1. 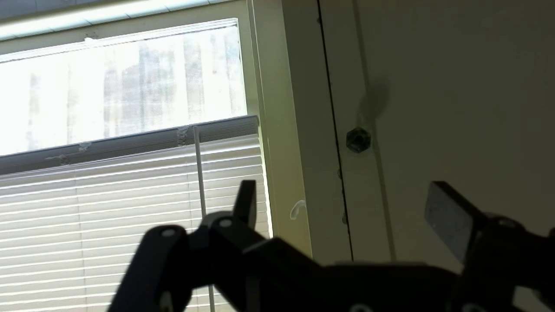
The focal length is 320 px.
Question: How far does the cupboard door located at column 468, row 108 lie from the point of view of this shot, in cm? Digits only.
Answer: 37.8

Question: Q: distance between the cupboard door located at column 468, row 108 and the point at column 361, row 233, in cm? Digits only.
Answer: 19.6

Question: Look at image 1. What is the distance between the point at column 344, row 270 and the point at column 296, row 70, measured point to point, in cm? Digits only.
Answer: 33.2

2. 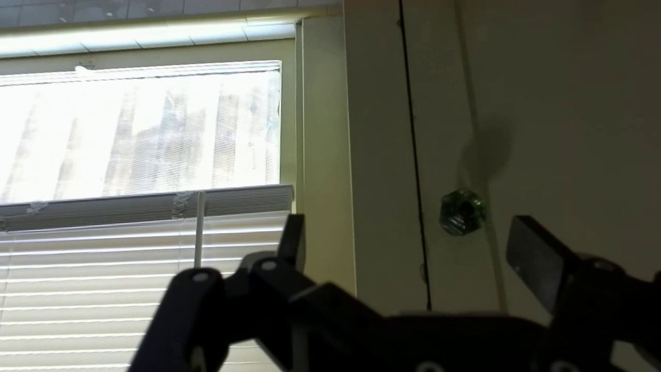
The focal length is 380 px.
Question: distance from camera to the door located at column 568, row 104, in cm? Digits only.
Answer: 27.9

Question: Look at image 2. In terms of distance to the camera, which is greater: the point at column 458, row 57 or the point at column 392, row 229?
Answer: point at column 458, row 57

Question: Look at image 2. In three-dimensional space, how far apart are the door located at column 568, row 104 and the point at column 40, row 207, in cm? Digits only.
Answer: 73.5

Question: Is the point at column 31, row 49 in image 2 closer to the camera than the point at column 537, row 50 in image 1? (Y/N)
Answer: N

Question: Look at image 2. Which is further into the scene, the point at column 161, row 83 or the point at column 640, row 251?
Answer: point at column 161, row 83

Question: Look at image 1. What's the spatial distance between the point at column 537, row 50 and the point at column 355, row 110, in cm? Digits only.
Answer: 22.5

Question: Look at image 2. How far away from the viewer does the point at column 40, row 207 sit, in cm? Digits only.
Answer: 61.4

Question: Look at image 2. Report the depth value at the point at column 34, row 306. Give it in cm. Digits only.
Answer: 57.6

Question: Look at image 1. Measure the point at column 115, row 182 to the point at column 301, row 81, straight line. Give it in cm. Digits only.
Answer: 56.2

